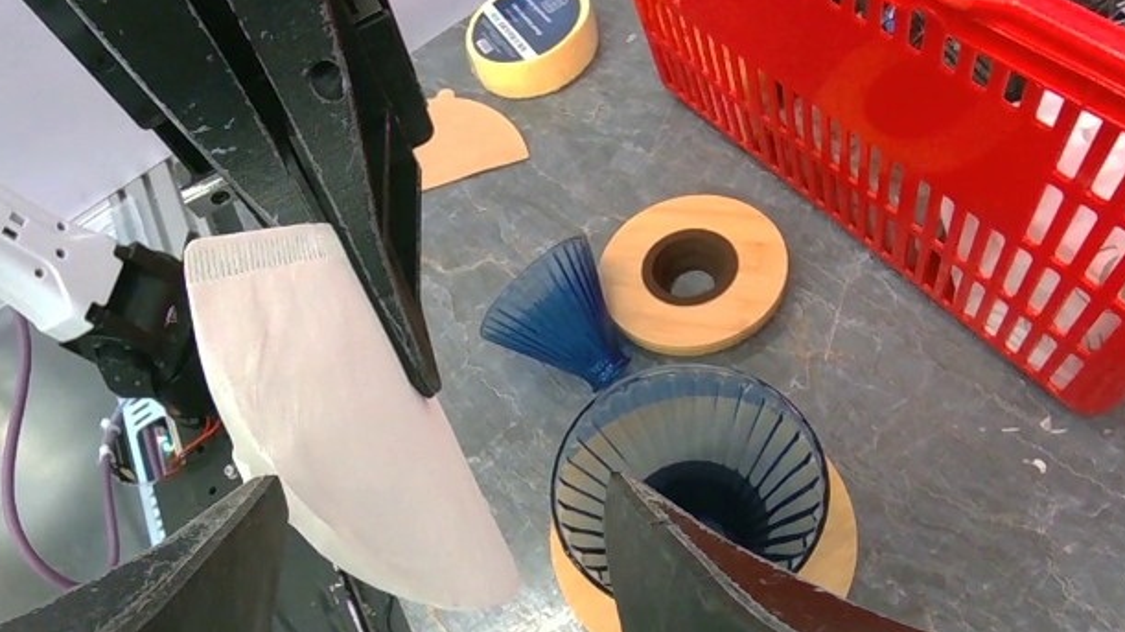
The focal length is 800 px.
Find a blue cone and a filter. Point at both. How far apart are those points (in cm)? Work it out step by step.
Blue cone: at (545, 319), depth ≈ 49.5 cm
Filter: at (687, 426), depth ≈ 31.9 cm
Offset in the image plane ≈ 7.1 cm
Depth offset = 49.5 − 31.9 = 17.6 cm
Total distance = √(offset in the image plane² + depth offset²) = √(7.1² + 17.6²) = 19.0 cm
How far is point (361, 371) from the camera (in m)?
0.183
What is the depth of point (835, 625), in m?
0.079
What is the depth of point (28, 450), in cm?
68.9
